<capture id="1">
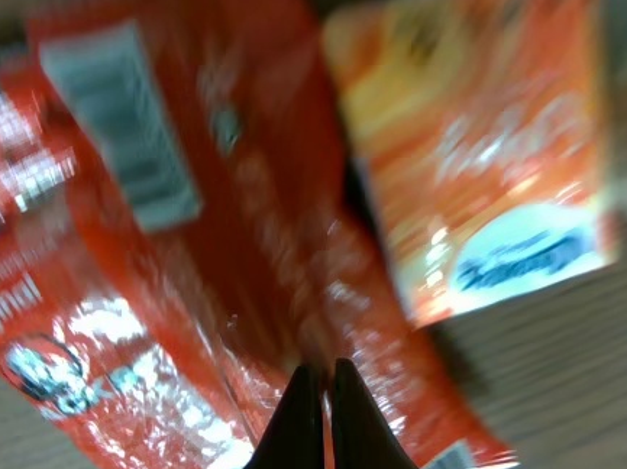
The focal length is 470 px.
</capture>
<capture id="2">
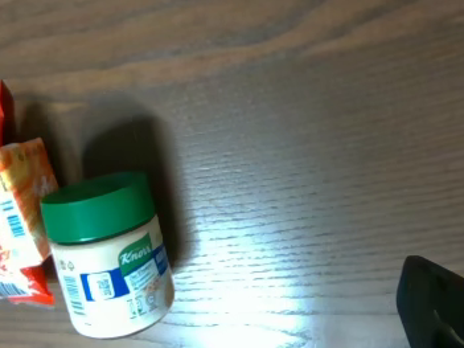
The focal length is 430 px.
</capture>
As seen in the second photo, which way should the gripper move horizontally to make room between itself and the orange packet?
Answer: right
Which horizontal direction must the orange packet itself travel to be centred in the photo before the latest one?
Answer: left
